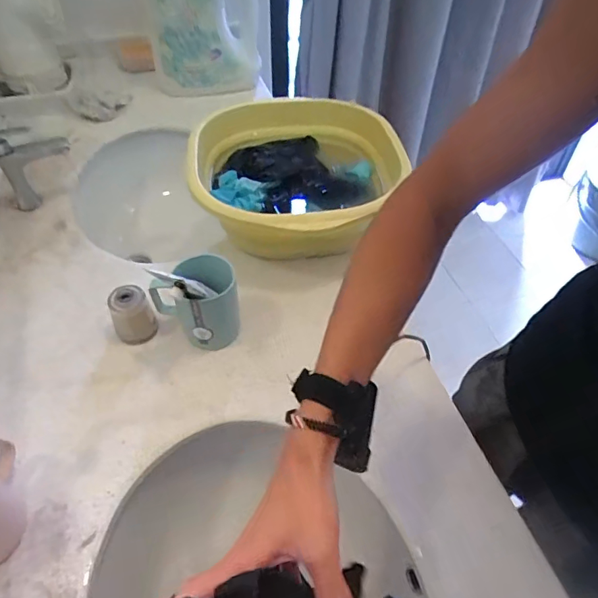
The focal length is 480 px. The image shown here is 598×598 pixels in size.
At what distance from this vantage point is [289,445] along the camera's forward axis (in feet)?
1.156

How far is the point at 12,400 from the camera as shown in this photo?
58.1 centimetres

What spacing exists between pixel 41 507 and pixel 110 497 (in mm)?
72

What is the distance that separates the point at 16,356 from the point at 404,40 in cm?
129.4

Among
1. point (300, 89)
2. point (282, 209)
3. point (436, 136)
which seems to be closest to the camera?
point (282, 209)

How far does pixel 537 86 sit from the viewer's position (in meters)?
0.323

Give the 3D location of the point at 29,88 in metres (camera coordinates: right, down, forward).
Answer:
(-0.598, -0.468, 1.063)

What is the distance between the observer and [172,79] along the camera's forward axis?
1.154 m

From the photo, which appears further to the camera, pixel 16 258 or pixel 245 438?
pixel 16 258

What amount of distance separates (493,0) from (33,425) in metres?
1.578

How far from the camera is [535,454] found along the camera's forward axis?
59.2 cm

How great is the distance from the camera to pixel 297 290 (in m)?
0.722

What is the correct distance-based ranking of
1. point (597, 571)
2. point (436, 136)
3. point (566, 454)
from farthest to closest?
point (436, 136) → point (566, 454) → point (597, 571)

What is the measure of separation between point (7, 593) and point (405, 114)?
4.846ft

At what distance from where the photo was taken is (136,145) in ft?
3.277

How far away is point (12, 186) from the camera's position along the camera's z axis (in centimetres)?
81.8

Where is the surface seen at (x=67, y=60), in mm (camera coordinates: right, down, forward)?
(-550, -566, 1137)

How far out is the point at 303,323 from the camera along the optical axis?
26.55 inches

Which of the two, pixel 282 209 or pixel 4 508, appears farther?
pixel 282 209

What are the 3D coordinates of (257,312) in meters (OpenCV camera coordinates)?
(-0.060, 0.019, 0.687)

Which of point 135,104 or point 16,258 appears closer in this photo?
point 16,258

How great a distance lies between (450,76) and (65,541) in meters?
1.550

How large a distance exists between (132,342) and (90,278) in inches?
6.08
